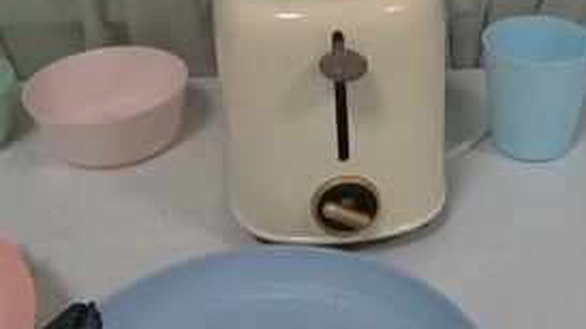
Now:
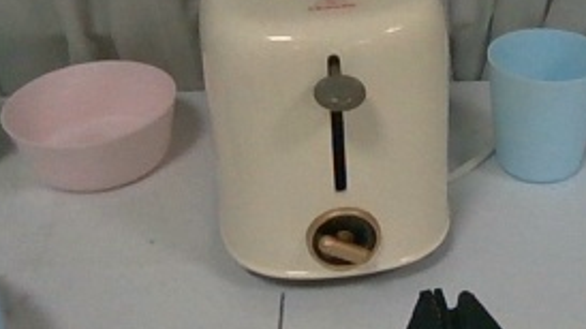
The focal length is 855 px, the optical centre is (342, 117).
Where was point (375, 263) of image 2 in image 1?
[376, 230]
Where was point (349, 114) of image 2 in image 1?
[352, 85]
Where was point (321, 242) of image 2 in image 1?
[325, 208]
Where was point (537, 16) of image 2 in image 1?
[531, 5]
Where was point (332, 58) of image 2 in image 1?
[336, 34]
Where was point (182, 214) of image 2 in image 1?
[194, 188]
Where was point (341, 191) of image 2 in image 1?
[344, 160]
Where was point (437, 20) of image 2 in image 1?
[435, 1]
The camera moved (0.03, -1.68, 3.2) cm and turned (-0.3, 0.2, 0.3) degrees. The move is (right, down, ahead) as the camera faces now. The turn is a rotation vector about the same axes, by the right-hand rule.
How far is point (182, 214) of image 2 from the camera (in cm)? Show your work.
Match in image 1: (194, 188)
Lens distortion: small
Without the rotation = (194, 188) rotated by (0.3, -0.2, -0.3) degrees = (191, 184)
Shift in y = 184 - 214 = -30 px
Pixels from centre = 184 - 117 = 67 px
Depth = (focal length * move down - pixels from centre * move ahead) / shift = (855 * (-1.68) - 67 * 3.2) / (-30) = (-1436.4 - 214.4) / (-30) = -1650.8 / (-30) = 55.0 cm
